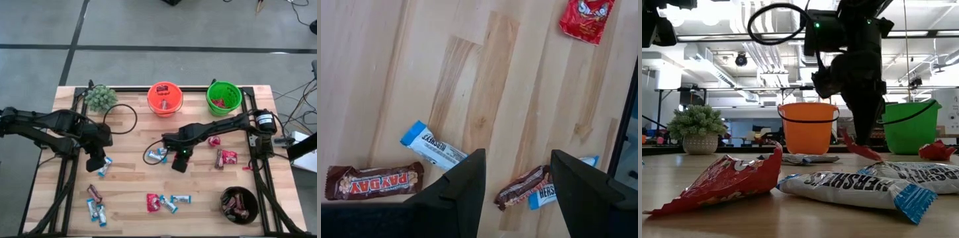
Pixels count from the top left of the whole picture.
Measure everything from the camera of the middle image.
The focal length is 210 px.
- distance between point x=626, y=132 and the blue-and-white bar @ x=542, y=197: 20 centimetres
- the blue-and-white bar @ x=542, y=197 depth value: 32 centimetres
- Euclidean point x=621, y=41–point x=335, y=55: 41 centimetres
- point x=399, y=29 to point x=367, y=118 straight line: 11 centimetres
